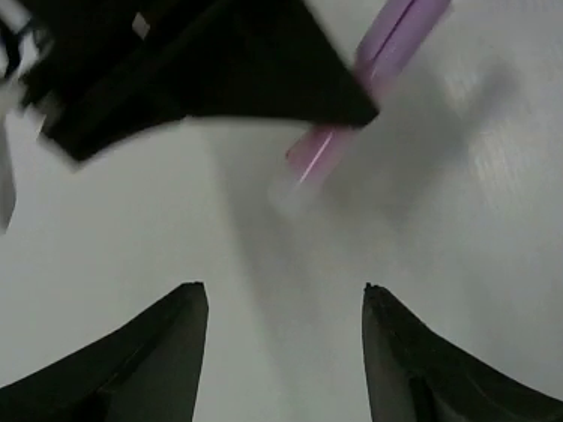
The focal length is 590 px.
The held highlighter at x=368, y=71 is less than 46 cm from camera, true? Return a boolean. True
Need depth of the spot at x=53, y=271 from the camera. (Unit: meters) 0.507 m
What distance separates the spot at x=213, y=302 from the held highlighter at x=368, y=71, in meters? 0.241 m
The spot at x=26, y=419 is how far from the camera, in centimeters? 6.8 cm
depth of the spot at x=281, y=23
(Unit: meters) 0.215 m
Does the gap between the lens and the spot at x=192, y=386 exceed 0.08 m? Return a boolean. True
